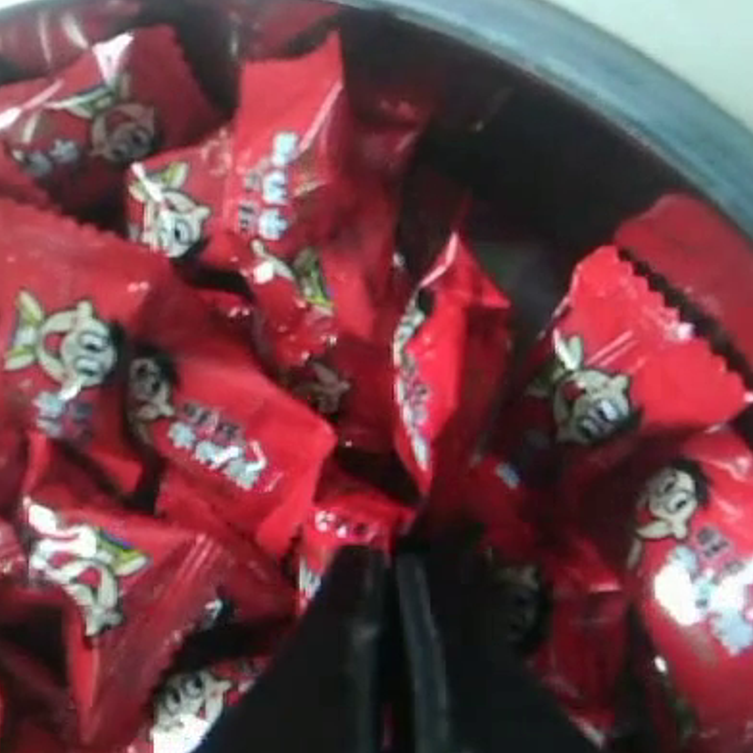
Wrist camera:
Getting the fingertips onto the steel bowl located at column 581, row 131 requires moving 0.023 meters to the right, 0.058 meters up and 0.015 meters forward.
